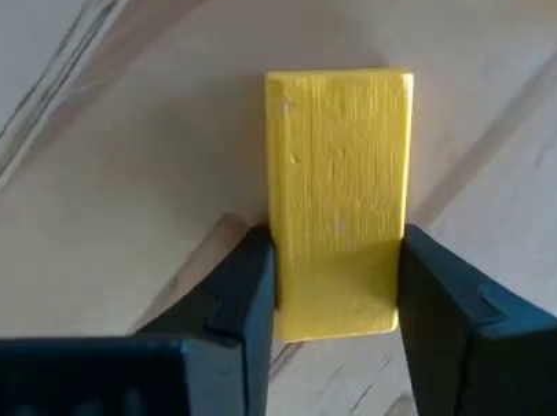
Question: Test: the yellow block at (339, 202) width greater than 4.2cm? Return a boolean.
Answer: False

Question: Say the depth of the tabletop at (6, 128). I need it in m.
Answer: The tabletop at (6, 128) sits about 0.094m away.

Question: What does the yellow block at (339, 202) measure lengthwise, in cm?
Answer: About 5.9cm.

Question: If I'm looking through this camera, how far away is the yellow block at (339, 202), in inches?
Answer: It's 3.7in away.

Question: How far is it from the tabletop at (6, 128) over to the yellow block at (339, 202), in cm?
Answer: My estimate is 7.2cm.

